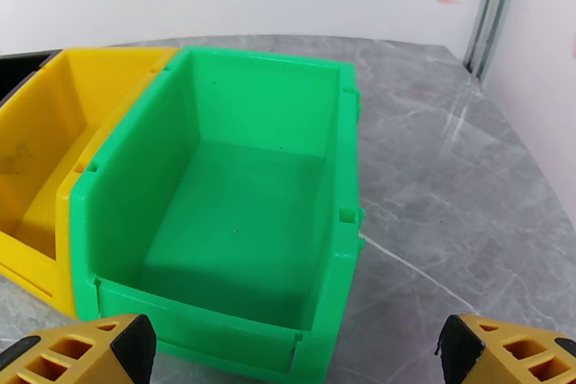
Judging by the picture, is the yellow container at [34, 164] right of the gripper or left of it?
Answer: left
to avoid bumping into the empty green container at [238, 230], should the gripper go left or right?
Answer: right
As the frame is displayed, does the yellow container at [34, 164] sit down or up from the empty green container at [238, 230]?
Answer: up
